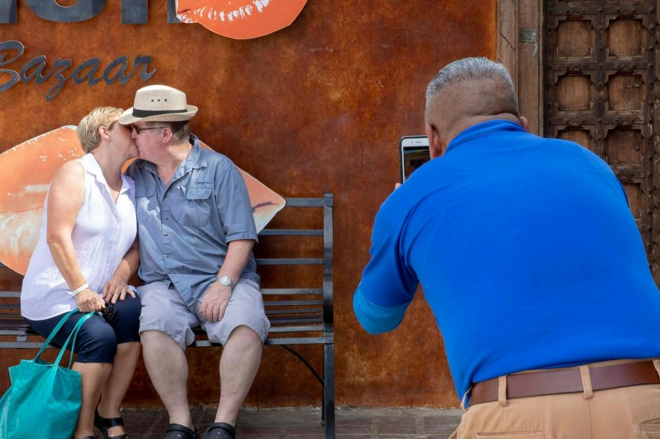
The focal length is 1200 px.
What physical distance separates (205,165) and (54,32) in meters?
1.16

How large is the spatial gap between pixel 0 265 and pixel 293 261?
1508 mm

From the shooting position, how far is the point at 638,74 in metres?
6.31

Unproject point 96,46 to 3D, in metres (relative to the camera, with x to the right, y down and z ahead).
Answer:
(-1.20, -0.89, 6.21)

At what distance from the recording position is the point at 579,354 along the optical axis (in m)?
2.38

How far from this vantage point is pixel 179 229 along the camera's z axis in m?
5.75

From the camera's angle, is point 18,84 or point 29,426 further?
point 18,84

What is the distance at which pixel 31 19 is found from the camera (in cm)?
619

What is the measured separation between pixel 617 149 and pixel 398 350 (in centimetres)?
158

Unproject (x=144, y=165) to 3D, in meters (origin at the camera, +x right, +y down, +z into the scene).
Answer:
(-0.91, -0.26, 5.92)

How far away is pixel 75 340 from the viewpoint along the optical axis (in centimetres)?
545

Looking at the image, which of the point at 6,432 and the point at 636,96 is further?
the point at 636,96

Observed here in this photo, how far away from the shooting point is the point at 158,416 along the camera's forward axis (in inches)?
245

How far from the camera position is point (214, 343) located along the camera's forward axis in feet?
18.3

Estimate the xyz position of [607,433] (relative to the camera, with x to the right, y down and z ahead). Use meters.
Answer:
(0.55, 0.42, 2.35)

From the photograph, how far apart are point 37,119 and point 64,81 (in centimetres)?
24

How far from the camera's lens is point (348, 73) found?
20.4 feet

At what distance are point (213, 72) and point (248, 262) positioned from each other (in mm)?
1041

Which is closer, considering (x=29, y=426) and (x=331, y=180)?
(x=29, y=426)

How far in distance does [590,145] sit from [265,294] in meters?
1.89

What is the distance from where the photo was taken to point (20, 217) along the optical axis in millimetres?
6170
